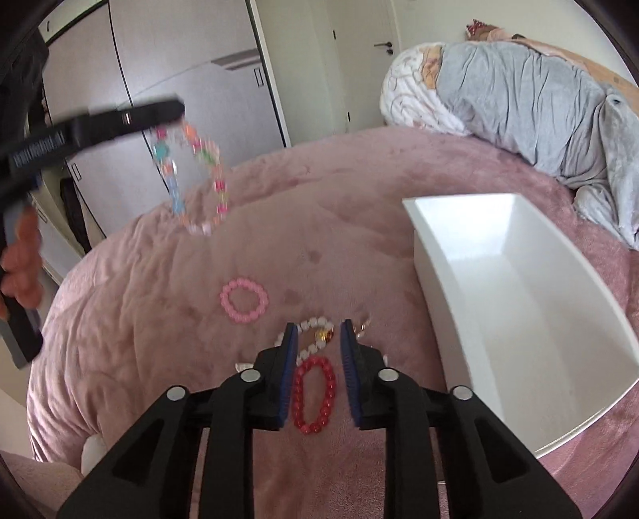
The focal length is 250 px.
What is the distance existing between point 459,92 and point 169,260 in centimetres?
91.8

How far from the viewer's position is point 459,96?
0.545 m

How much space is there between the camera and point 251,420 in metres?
0.064

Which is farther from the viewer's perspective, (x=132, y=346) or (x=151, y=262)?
(x=151, y=262)

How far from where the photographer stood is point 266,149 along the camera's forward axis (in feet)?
5.369

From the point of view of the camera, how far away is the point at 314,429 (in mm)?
189

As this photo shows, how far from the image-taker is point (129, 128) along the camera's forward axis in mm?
90

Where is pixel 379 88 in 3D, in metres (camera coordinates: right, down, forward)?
(0.511, -1.496, 1.637)

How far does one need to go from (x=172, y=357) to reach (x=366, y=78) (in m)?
2.353

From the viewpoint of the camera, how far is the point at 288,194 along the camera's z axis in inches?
19.50

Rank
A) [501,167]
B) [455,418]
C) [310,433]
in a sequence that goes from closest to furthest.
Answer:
1. [455,418]
2. [310,433]
3. [501,167]

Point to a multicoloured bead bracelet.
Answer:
(192, 176)

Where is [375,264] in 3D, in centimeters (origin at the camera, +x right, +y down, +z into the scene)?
(7.8, -0.3, 33.6)

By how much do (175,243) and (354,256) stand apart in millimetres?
353

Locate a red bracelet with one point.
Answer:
(314,395)

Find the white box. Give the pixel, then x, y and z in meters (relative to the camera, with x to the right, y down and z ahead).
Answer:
(519, 288), at (0.273, 0.030, 0.251)

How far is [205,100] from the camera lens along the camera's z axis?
1.215m

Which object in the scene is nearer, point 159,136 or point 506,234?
point 159,136

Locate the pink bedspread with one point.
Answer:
(140, 319)

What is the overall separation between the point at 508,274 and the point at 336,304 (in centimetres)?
25.2

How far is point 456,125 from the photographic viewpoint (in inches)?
25.64
